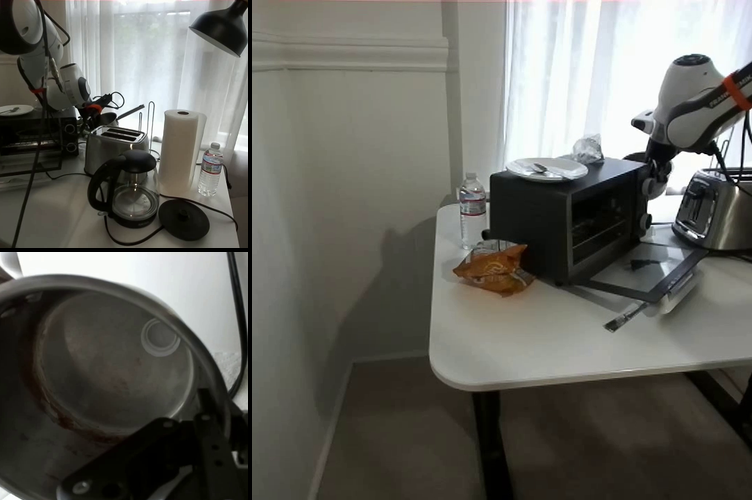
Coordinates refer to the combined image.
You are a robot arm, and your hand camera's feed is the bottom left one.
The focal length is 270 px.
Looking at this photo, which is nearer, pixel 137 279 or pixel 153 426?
pixel 153 426

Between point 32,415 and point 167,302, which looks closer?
point 32,415

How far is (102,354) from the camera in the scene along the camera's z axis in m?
0.189

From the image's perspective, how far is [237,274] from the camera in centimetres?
23.1

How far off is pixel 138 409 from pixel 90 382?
41mm

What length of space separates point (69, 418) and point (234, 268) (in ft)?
0.630

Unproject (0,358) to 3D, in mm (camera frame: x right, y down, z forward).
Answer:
(-73, -10, 172)

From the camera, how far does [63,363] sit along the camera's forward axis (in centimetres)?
19.5

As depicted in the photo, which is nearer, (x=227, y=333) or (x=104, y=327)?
(x=104, y=327)

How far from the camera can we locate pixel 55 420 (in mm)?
200

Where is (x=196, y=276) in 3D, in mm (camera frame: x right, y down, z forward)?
(71, -98, 254)

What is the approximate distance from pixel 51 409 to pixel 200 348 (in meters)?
0.124

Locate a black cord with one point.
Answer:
(238, 313)

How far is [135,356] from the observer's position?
0.606 ft

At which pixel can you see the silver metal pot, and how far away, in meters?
(108,367), 0.192 meters

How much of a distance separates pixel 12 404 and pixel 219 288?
0.660 feet

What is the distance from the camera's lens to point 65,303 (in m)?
0.172

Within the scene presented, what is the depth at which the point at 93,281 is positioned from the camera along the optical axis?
0.378ft

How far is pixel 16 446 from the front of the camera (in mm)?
181
